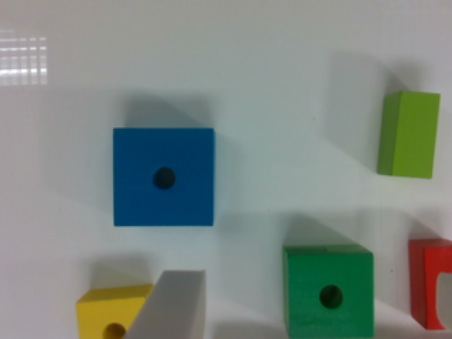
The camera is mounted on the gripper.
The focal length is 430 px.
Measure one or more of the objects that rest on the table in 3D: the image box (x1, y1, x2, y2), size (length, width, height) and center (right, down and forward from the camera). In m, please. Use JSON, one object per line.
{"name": "green block", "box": [377, 92, 441, 178], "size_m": [0.058, 0.031, 0.028], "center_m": [0.130, -0.024, 0.315]}
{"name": "blue block", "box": [113, 129, 215, 226], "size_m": [0.069, 0.067, 0.029], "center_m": [-0.042, 0.005, 0.316]}

